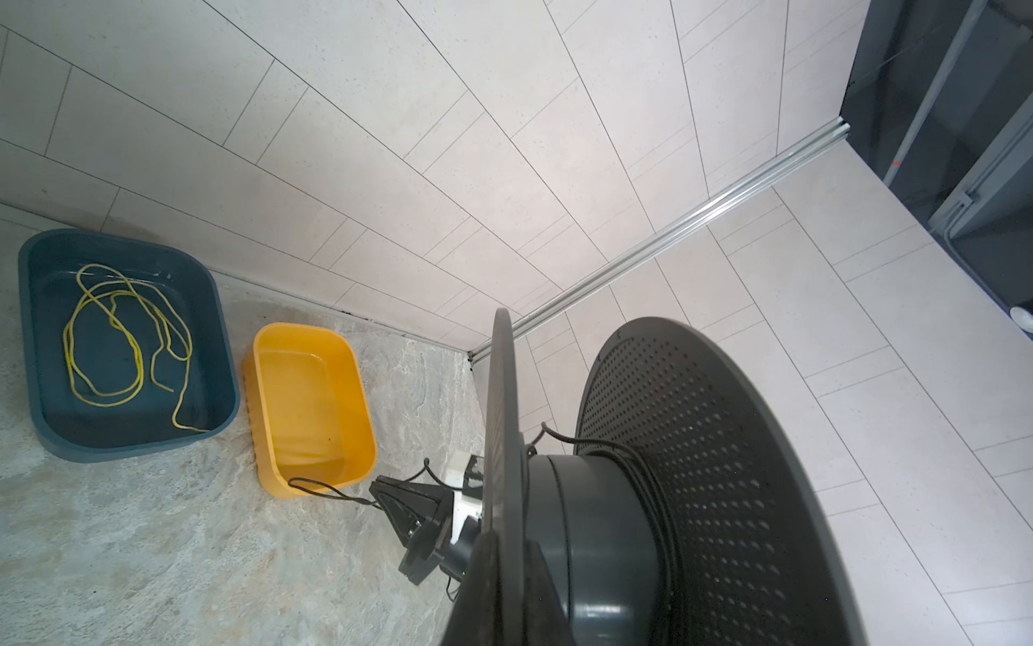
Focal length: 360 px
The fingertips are 19.1 inches off the tabletop.
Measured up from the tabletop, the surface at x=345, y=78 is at 14.1 inches.
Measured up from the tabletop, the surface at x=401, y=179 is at 11.8 inches.
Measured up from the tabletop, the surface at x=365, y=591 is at 0.0 inches.
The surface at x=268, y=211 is 5.3 inches above the tabletop.
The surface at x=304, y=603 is 0.0 inches above the tabletop.
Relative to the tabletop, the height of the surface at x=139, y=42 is 10.0 inches.
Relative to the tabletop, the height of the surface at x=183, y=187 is 4.4 inches.
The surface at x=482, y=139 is 16.8 inches above the tabletop.
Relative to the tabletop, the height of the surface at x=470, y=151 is 15.9 inches.
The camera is 21.6 inches above the tabletop.
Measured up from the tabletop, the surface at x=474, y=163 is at 15.5 inches.
